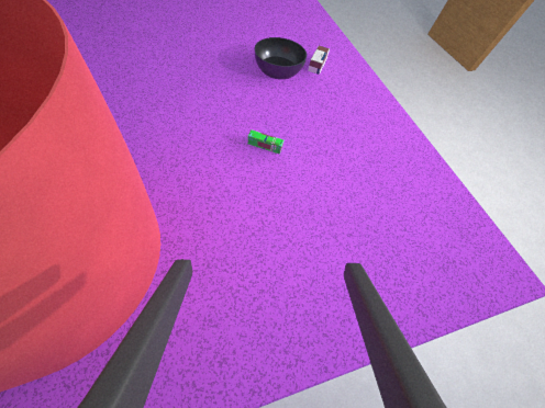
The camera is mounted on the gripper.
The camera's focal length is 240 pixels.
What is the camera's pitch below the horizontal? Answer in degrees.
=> 60°
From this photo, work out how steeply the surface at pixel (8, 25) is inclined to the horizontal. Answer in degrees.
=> 88°
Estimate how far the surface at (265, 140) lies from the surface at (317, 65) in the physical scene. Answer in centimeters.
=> 24.8 centimeters
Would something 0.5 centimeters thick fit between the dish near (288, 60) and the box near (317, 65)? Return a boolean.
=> true
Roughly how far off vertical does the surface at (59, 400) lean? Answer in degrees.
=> 90°
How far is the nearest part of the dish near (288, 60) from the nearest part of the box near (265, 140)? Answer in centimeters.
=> 16.0 centimeters
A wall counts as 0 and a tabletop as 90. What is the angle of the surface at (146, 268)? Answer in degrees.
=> 6°
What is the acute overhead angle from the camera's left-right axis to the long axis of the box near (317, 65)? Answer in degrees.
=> 69°
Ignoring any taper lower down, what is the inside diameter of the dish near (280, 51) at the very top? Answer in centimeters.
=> 10.1 centimeters
